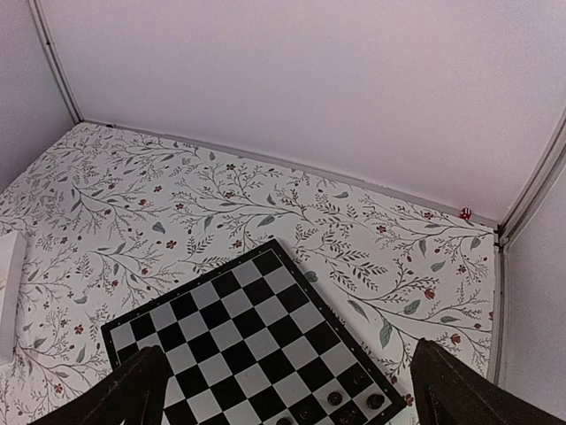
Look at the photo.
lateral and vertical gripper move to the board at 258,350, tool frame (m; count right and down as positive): (-0.03, 0.20)
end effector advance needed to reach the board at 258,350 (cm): 16
